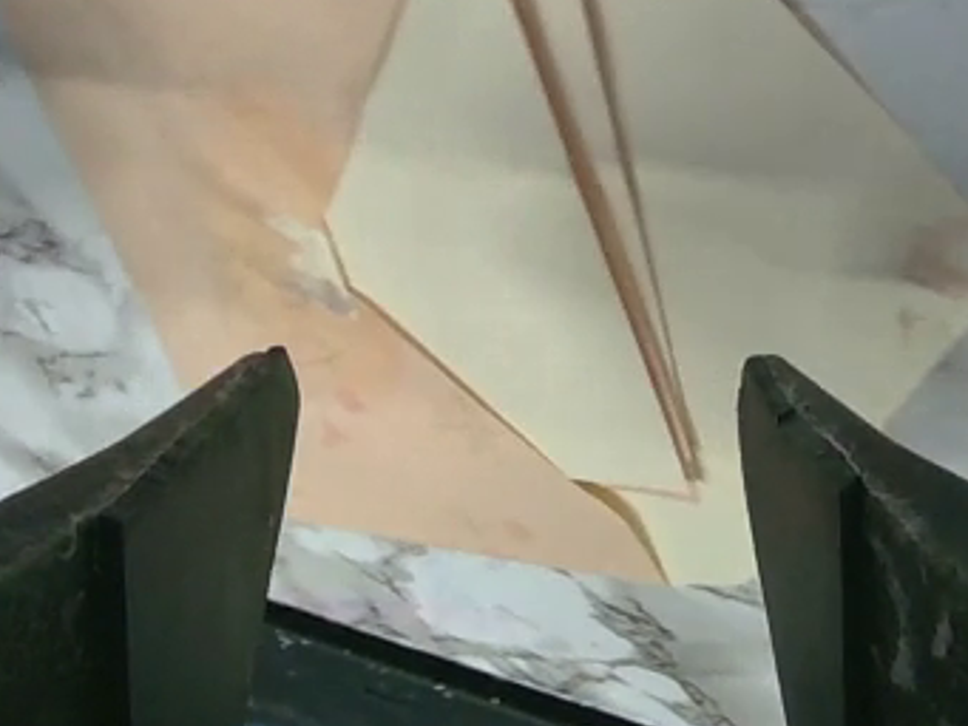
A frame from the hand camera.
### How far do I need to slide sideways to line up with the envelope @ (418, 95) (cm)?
The lateral shift required before the jaws line up with the envelope @ (418, 95) is 1.7 centimetres to the left.

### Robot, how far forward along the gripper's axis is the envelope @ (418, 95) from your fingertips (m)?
Counting only the direction the gripper points, the envelope @ (418, 95) is ahead of the jaw tips by 0.055 metres.

